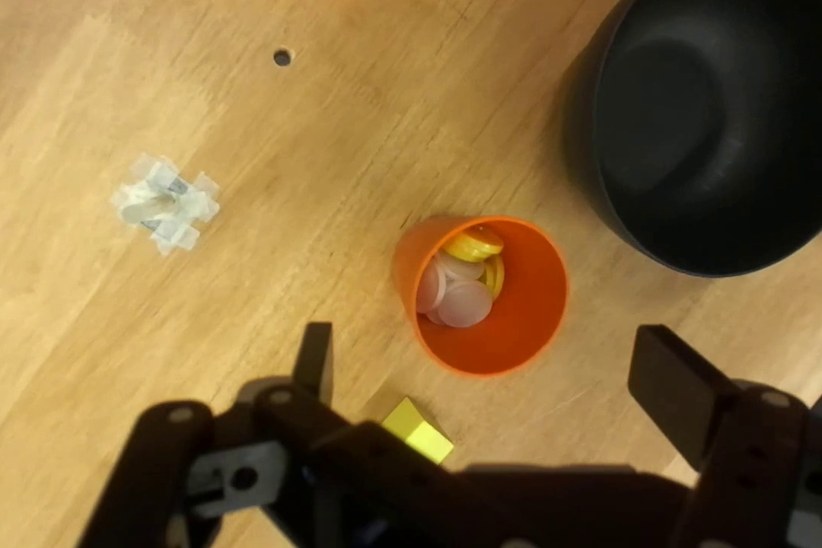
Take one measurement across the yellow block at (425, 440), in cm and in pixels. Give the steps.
True span ≈ 4.1 cm
Opposite edges: (394, 410), (443, 457)
Apparent span = √((443 − 394)² + (457 − 410)²) = 68 px
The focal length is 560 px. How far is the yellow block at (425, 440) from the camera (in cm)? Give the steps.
Depth = focal length × true span / apparent span = 560 × 4.1 / 68 = 33.8 cm
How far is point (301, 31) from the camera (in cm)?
29.4
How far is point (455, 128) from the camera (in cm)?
32.2
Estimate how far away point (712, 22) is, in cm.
32.6
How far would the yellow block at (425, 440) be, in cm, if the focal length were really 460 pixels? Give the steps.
Depth = focal length × true span / apparent span = 460 × 4.1 / 68 = 27.7 cm
